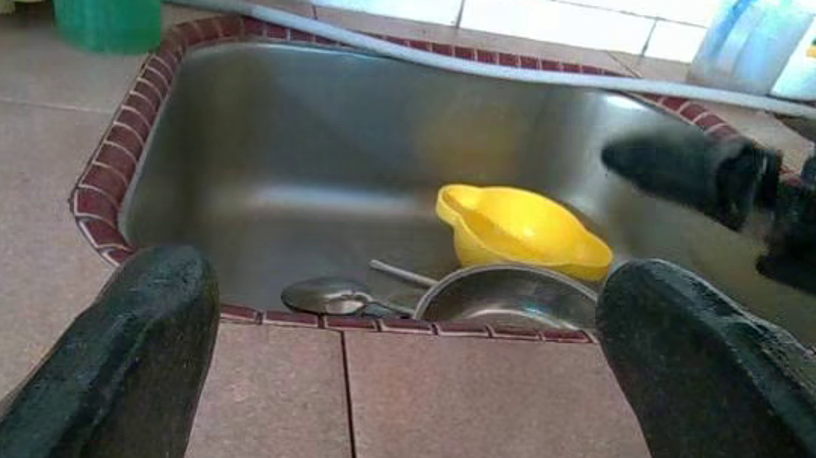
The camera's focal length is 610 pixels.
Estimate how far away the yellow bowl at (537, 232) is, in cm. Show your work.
True span ≈ 12.5 cm
Endpoints: (445, 221), (602, 240)
Apparent span = sqrt((602 - 445)^2 + (240 - 221)^2) = 158 px
Depth = focal length * true span / apparent span = 610 * 12.5 / 158 = 48.3 cm
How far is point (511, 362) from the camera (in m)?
0.203
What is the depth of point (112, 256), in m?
0.207
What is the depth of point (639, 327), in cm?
9.0
